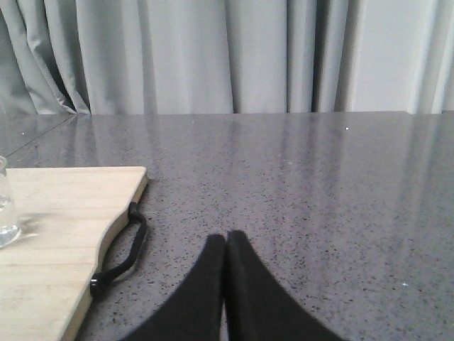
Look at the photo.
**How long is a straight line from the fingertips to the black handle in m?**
About 0.15m straight-line.

